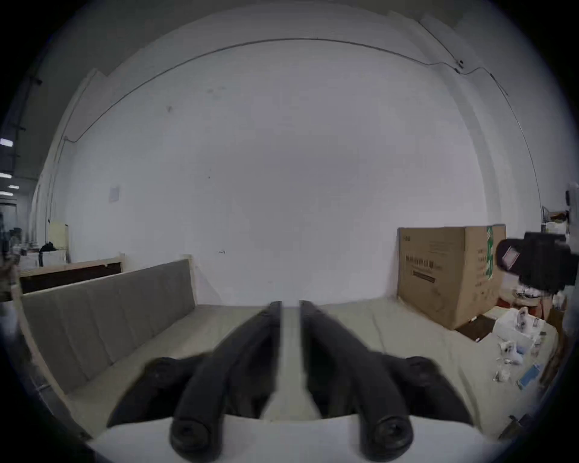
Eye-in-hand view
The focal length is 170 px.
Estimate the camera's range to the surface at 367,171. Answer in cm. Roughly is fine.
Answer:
Roughly 109 centimetres from the viewpoint.
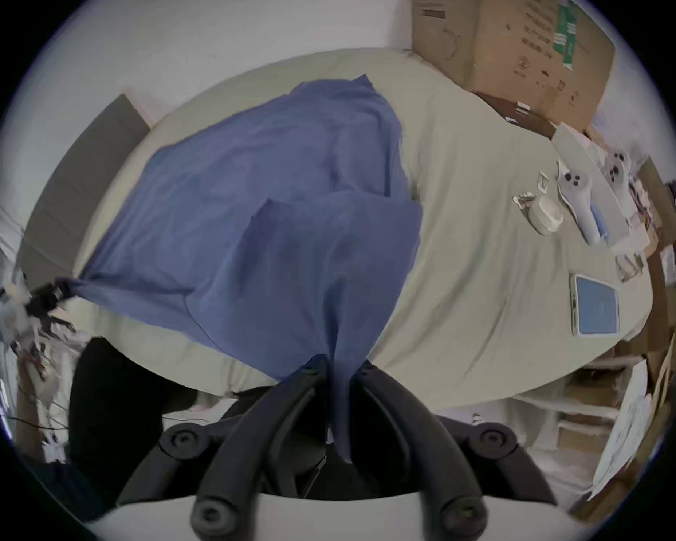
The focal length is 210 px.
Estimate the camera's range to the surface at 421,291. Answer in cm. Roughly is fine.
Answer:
Roughly 16 centimetres from the viewpoint.
